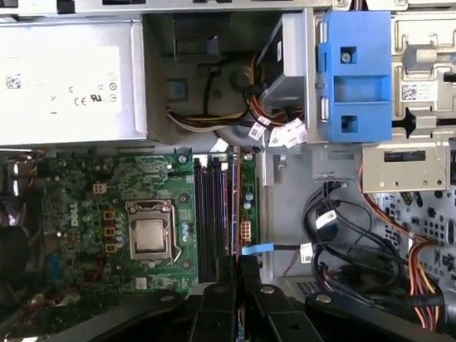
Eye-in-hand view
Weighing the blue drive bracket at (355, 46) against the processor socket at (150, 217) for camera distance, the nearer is the blue drive bracket.
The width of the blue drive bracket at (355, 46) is 4.4 centimeters.
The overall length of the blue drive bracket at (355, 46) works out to 8.1 centimeters.
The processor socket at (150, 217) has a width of 5.0 centimeters.
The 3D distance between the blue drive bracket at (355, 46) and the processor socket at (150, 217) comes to 25.4 centimeters.
